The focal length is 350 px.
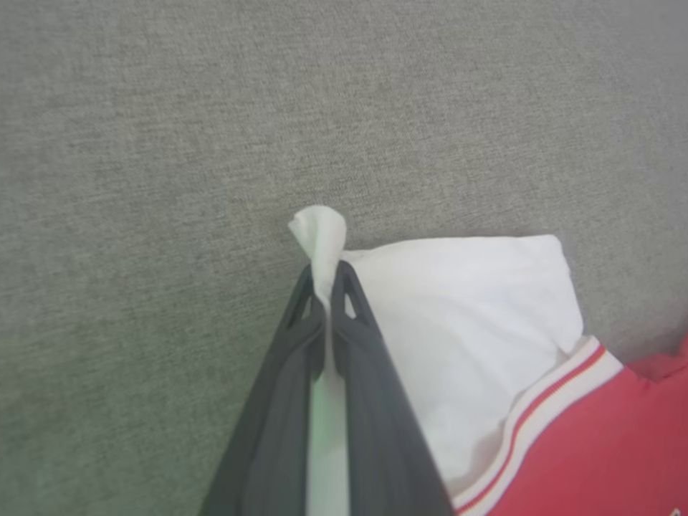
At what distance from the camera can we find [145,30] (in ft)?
0.420

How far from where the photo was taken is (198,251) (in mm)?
121

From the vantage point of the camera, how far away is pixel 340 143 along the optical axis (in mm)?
142

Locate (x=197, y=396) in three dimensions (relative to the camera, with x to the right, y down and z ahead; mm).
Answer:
(-48, 46, 117)

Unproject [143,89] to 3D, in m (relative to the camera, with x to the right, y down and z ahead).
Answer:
(-0.073, -0.061, 0.124)

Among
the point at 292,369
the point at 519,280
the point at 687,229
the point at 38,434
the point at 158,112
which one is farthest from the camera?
the point at 687,229

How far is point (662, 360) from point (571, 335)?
0.072m

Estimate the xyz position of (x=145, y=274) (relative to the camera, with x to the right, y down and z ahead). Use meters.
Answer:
(-0.065, 0.005, 0.116)

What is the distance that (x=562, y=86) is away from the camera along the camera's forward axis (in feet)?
0.605

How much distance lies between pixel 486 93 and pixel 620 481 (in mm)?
189

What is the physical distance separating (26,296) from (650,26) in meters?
0.374

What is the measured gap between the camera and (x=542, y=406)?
0.145m

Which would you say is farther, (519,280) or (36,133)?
(519,280)

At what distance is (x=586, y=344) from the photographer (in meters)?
0.157

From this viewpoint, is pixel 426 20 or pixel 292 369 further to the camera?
pixel 426 20

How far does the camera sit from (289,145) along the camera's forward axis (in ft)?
0.445

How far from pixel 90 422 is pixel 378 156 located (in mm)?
137

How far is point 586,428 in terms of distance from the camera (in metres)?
0.151

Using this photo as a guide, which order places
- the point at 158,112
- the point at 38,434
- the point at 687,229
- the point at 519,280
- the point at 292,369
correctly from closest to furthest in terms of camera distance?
1. the point at 292,369
2. the point at 38,434
3. the point at 158,112
4. the point at 519,280
5. the point at 687,229

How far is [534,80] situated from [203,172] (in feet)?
0.562

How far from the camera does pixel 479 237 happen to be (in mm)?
145

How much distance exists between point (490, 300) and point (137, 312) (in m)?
0.128

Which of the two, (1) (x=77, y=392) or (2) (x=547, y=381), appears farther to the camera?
(2) (x=547, y=381)
